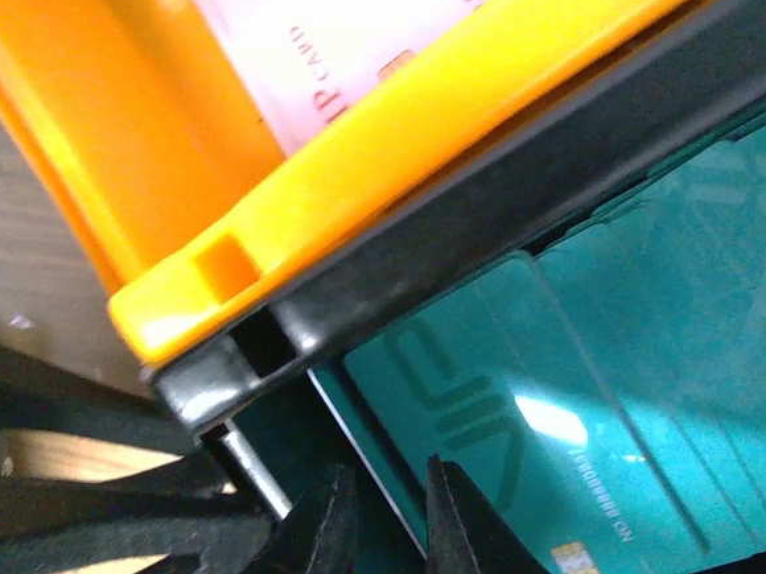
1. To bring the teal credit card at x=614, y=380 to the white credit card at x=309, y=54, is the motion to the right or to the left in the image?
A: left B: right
A
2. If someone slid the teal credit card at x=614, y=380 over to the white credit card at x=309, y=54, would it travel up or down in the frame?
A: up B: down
A
